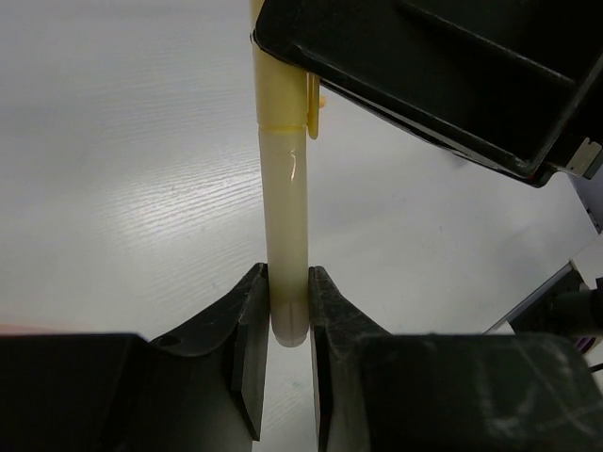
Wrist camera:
How far back from the lens is the spot at (389, 81) (centimeters)?
=> about 9.2 centimeters
What's the distance from my viewpoint to the spot at (135, 108) (centimeters)?
=> about 34.4 centimeters
How far is the spot at (318, 213) from the spot at (282, 178) (centimeters)?
=> about 29.6 centimeters
i need the depth for the spot at (447, 260)
Measure in centimeters.
=> about 46.9 centimeters
Is the spot at (479, 211) in front of the spot at (318, 213), as seen from the camera?
=> no
the spot at (171, 237) vs the spot at (282, 178), which is further away
=> the spot at (171, 237)
